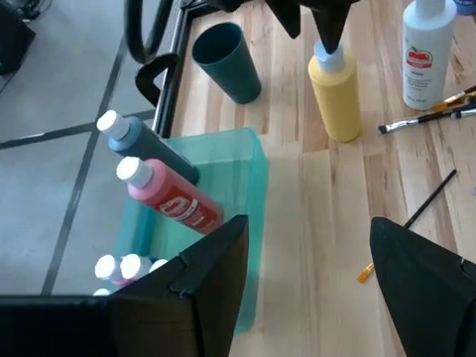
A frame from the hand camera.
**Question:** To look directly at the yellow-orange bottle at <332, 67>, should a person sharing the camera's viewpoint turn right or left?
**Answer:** right

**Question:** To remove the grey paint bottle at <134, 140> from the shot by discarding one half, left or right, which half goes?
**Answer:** left

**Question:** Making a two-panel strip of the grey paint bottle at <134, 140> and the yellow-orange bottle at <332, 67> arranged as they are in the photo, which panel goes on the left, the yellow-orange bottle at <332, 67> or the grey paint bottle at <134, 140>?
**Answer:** the grey paint bottle

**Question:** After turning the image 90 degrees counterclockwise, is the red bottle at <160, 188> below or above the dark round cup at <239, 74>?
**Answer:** below

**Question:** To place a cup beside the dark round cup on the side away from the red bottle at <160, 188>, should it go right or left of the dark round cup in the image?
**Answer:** right

